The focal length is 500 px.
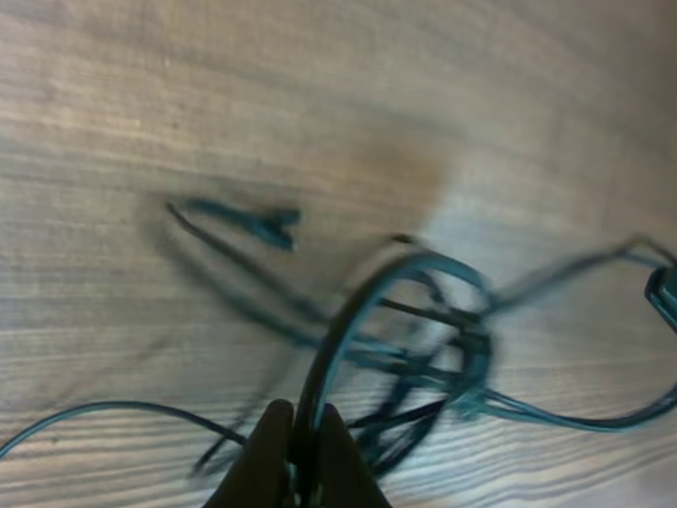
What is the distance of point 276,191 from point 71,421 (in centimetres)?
15.5

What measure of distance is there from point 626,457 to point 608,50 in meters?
0.44

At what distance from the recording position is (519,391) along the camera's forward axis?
0.44 metres

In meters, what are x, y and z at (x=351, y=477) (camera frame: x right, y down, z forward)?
(0.002, 0.029, 0.065)

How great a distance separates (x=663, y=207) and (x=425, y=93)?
14.68 inches

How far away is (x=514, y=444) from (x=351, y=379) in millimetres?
215

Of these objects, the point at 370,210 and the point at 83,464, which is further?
the point at 370,210

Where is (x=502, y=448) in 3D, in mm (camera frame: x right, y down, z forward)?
(141, 168, 440)

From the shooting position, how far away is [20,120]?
202mm

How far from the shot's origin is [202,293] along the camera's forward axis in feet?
0.85

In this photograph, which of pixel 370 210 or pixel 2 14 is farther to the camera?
pixel 370 210

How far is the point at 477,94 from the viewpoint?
36.5 centimetres

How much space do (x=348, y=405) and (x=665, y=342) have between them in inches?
18.44

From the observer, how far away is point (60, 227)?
217 millimetres

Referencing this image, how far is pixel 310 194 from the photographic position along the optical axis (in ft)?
0.96

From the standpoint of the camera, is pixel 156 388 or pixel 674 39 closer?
pixel 156 388

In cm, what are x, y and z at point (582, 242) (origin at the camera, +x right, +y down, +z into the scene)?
(22.3, -1.1, 47.2)

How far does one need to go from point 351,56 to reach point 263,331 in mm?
171

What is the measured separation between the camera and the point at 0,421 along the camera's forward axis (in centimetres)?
21.2

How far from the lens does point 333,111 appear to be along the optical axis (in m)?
0.29

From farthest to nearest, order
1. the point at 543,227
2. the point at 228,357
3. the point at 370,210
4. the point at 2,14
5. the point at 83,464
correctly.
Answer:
1. the point at 543,227
2. the point at 370,210
3. the point at 228,357
4. the point at 83,464
5. the point at 2,14

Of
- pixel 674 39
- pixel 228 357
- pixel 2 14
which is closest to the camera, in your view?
pixel 2 14

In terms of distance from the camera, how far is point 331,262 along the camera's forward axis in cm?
30.7
